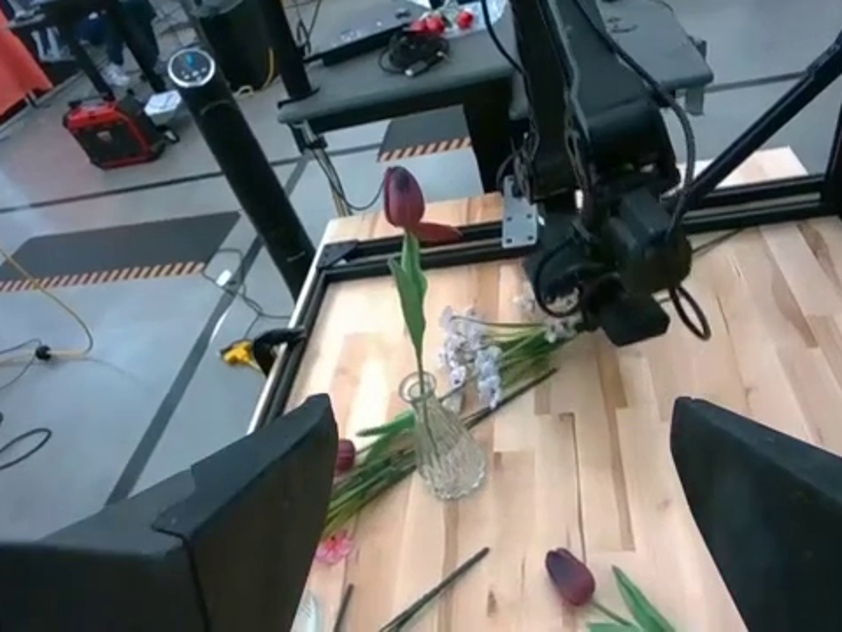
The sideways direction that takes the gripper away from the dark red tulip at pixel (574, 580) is left.
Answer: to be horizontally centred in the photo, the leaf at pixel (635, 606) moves left.
